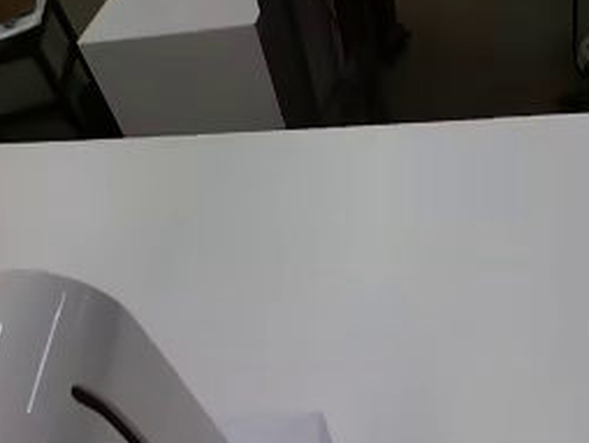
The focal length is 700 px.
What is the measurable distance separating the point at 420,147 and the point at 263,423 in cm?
24.4

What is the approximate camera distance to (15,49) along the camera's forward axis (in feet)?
6.112

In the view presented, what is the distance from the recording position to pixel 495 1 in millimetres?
2056

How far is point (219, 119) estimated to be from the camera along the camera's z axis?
1.511 metres

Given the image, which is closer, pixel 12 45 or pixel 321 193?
pixel 321 193

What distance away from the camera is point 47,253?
55.7cm

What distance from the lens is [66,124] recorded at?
2.000m

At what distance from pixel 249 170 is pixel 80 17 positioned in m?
2.235

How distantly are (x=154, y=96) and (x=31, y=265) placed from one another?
1002 millimetres

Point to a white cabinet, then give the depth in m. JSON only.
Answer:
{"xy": [184, 45], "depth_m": 1.386}

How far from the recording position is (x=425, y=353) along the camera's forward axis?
42.1 centimetres

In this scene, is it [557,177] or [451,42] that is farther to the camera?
[451,42]

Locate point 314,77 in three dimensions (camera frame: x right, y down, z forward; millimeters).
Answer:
(39, -285, 1388)

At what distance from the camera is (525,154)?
50.9 cm

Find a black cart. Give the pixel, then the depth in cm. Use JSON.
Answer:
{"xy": [5, 59], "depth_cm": 186.2}

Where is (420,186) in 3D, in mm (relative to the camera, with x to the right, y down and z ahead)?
(91, -25, 511)

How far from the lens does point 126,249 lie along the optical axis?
1.772ft

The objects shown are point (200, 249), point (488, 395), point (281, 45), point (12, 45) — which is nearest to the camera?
point (488, 395)

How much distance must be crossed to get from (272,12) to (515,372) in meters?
0.998
